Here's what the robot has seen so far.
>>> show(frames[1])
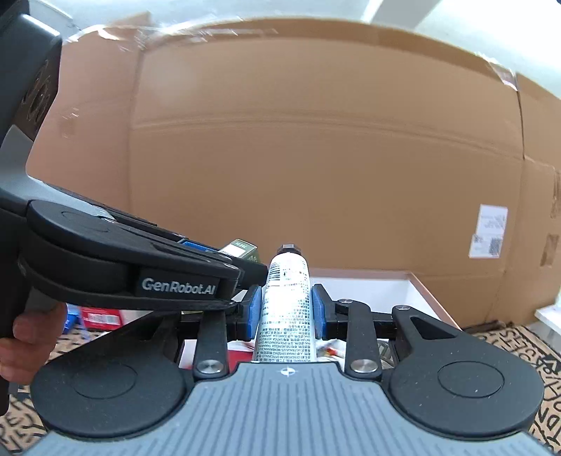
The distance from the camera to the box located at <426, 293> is 30.5 cm.
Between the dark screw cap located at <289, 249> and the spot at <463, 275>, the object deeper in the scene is the spot at <463, 275>.
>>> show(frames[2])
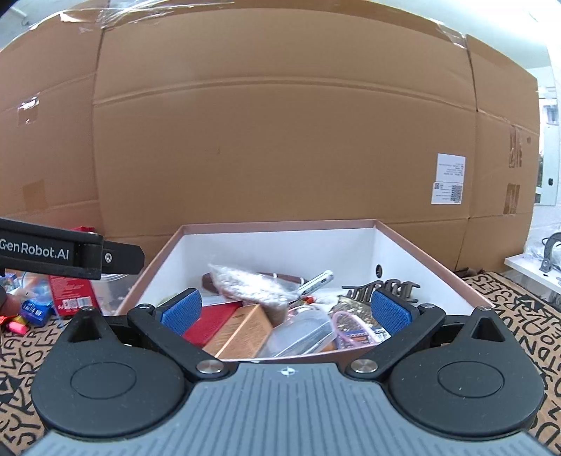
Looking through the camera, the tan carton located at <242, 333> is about 19.9 cm away.
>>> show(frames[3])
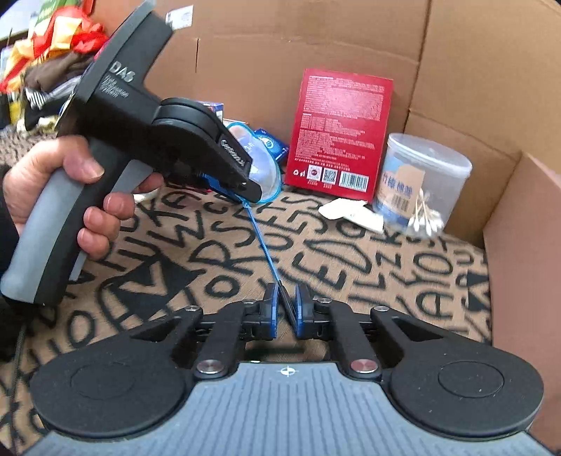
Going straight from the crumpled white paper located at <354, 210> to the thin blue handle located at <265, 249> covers 9.6 cm.
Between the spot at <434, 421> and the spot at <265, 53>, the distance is 38.8 cm.
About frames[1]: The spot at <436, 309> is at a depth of 27.1 cm.
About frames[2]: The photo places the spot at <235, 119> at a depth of 33.3 cm.
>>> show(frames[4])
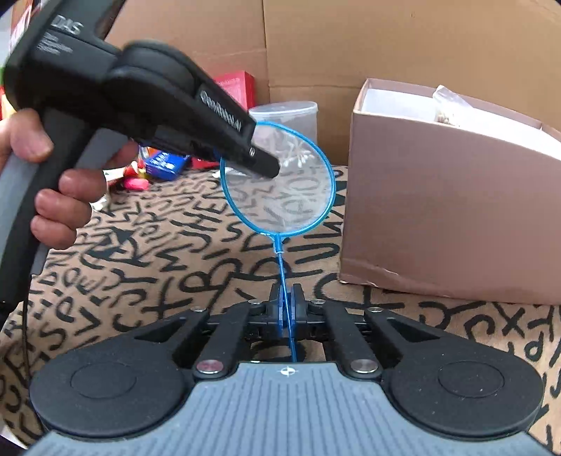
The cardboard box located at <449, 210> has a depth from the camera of 12.3 cm.
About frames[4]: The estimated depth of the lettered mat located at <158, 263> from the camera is 20.6 cm.
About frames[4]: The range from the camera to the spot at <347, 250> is 16.4 cm.
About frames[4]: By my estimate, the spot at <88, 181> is 10.4 cm from the camera.
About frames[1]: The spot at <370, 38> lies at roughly 29.6 cm from the camera.
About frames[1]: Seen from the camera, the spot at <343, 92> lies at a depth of 31.6 cm.
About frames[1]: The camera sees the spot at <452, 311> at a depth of 39.0 cm.
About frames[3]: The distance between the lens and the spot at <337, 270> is 19.5 cm.
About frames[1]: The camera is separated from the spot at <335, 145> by 33.3 cm.
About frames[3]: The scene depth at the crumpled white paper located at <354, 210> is 24.4 cm.
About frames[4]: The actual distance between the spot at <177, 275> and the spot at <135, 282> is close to 3.9 cm.
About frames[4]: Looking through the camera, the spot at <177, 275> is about 19.2 cm away.
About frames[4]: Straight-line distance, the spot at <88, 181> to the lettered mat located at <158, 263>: 11.6 cm.
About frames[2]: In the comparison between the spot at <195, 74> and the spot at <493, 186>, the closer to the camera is the spot at <195, 74>.
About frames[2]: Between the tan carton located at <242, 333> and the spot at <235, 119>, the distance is 27.1 cm.
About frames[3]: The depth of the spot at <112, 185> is 13.4 cm.
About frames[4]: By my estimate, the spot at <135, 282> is 18.6 cm from the camera.
